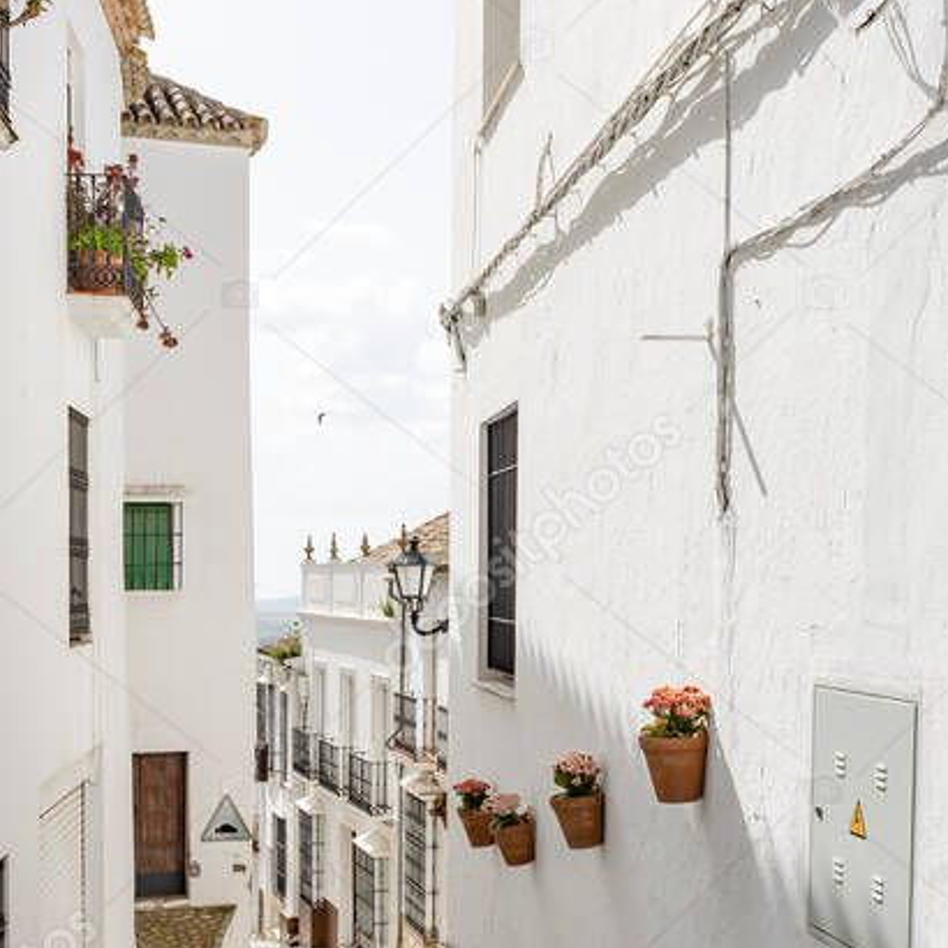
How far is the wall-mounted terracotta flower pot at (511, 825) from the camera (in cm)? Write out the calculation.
Endpoints: (509, 793), (515, 867)
Physical span ≈ 37.2 cm
Span in pixels = √((515 - 509)² + (867 - 793)²) = 74 px
Focal length ≈ 1610 px
Depth = focal length · physical span / span in pixels = 1610 · 37.2 / 74 = 809.4 cm
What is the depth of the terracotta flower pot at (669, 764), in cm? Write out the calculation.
Endpoints: (639, 746), (709, 746)
Physical span ≈ 23.4 cm
Span in pixels = 709 - 639 = 70 px
Depth = focal length · physical span / span in pixels = 1610 · 23.4 / 70 = 538.2 cm
